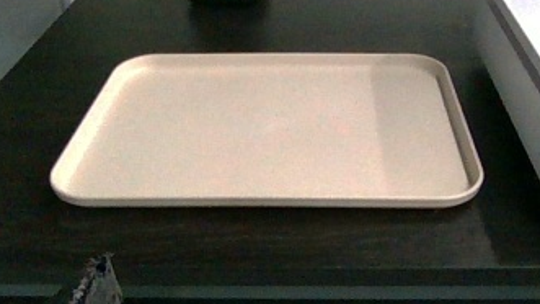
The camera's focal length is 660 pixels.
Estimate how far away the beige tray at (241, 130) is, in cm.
50.9
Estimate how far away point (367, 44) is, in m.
0.664
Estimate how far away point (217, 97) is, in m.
0.573
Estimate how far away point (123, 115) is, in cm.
54.8
